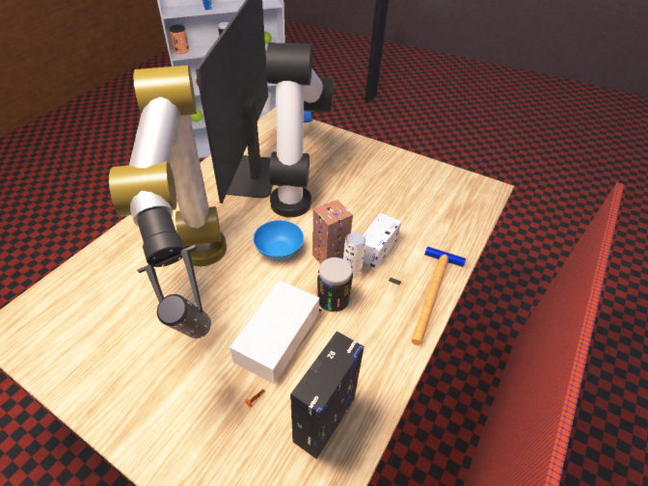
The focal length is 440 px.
| distance camera to the hammer at pixel <434, 289> | 45.7 inches |
| distance camera to the monitor at pixel <233, 104> | 47.3 inches |
| distance camera to the spot at <337, 155> | 63.5 inches |
| distance camera to the box at pixel <330, 230> | 43.8 inches |
| distance camera to the can at pixel <183, 316> | 27.4 inches |
| distance camera to the spot at <267, 123> | 69.0 inches |
| the spot at <256, 284> camera distance | 46.5 inches |
| Euclidean distance the hammer at pixel <434, 289> to the spot at <256, 284> | 18.6 inches |
